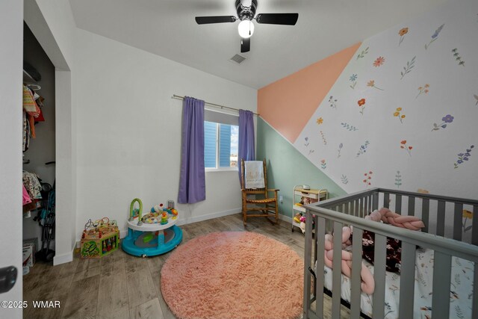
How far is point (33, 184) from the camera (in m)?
1.515
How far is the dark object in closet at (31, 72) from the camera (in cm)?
164.8
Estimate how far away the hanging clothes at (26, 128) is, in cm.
135.0
